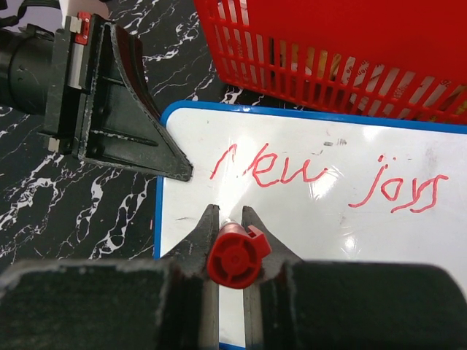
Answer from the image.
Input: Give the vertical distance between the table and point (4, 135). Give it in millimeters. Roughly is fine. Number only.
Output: 0
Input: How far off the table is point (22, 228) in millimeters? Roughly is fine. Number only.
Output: 0
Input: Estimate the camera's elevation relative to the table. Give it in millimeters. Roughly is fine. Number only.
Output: 315
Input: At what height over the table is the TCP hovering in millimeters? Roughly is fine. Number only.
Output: 176
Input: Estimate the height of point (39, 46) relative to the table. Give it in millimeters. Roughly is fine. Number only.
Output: 198
